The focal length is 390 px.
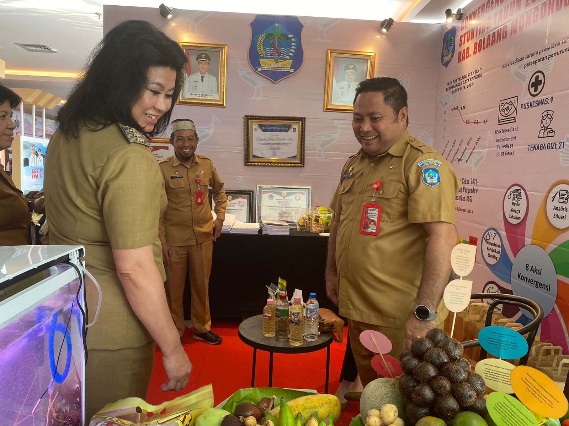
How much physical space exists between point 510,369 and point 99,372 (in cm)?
104

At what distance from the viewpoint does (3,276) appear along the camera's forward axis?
514mm

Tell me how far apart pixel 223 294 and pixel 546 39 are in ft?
10.2

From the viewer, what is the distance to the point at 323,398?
1.00 metres

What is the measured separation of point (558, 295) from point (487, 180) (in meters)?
1.09

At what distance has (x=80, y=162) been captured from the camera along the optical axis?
3.37 ft

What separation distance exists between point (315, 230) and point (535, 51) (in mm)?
2189

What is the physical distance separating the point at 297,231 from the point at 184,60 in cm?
271

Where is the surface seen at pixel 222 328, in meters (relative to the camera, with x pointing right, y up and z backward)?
(-0.59, -1.10, -3.68)

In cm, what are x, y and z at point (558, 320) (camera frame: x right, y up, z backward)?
(155, -61, -220)

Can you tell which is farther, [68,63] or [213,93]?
[68,63]

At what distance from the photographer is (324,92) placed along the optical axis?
3992 millimetres

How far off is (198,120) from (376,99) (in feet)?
8.13

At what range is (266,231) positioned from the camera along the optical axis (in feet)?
12.0

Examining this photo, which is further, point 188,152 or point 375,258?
point 188,152

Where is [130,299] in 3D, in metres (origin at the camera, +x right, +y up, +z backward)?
(-0.41, -0.23, -1.04)

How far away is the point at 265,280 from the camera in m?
3.62

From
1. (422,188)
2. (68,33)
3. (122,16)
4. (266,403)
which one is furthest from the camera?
(68,33)

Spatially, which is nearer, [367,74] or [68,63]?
[367,74]

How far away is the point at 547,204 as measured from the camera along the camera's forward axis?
7.59ft

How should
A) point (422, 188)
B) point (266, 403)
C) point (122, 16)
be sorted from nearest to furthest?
point (266, 403) < point (422, 188) < point (122, 16)

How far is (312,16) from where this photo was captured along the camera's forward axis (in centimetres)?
393

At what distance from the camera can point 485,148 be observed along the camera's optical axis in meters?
3.06
